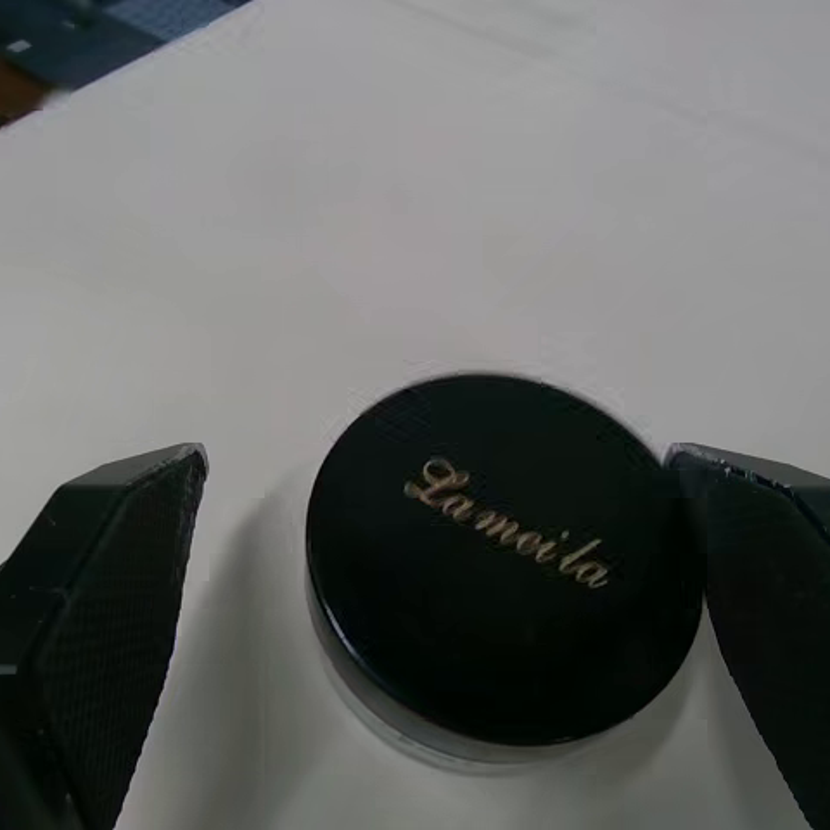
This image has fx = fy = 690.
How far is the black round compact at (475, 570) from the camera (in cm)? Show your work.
Physical size ≈ 5.0 cm
Endpoints: (315, 618), (683, 509)
Size in the image = √((683 − 315)² + (618 − 509)²) = 384 px
Distance = focal length × physical size ÷ size in the image = 690 × 5.0 ÷ 384 = 9.0 cm
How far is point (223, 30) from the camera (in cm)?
22.7
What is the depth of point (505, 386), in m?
0.095
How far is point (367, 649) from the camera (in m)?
0.077
